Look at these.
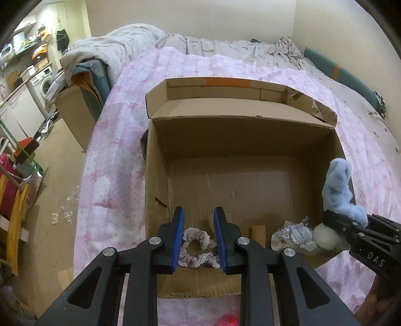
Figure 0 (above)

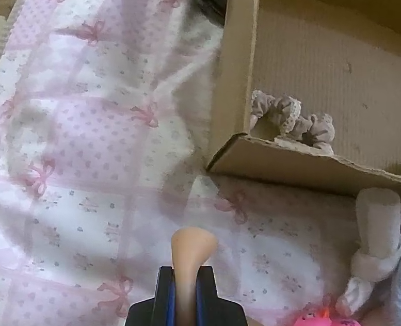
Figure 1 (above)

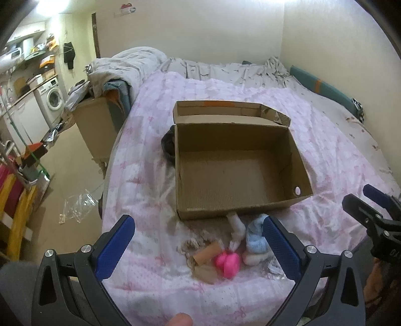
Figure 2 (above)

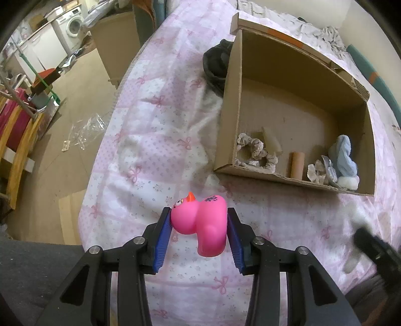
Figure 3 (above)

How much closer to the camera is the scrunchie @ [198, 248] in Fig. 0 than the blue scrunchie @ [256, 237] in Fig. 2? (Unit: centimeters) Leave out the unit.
4.4
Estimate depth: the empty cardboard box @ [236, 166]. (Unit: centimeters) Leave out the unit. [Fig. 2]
39.3
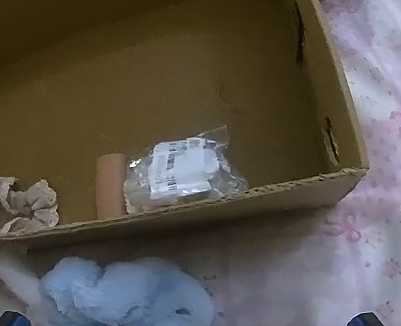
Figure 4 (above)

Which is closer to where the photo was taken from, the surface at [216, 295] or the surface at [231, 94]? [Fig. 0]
surface at [216, 295]
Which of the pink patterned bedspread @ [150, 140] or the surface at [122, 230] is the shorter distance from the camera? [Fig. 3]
surface at [122, 230]
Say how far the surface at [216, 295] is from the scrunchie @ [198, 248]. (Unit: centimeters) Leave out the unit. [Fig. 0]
10.0
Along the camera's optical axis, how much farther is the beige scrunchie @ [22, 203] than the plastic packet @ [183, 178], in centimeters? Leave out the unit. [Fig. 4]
6.5
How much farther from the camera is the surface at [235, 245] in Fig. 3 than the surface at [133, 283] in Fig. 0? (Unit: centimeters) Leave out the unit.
3.1
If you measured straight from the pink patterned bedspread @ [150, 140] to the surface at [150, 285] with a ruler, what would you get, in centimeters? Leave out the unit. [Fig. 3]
18.8
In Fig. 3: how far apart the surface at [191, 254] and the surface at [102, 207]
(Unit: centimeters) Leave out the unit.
13.6
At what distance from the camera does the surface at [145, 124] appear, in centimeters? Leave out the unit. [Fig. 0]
34.7
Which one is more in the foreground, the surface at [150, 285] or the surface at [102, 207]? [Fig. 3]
surface at [150, 285]
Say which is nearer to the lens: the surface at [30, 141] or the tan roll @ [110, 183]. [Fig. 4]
tan roll @ [110, 183]
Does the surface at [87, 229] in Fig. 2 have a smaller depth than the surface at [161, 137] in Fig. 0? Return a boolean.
false
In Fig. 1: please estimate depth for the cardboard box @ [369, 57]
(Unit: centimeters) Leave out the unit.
24.8
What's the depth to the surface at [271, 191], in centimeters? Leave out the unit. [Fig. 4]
13.1
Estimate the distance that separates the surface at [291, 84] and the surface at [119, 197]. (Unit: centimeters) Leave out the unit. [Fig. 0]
77.8
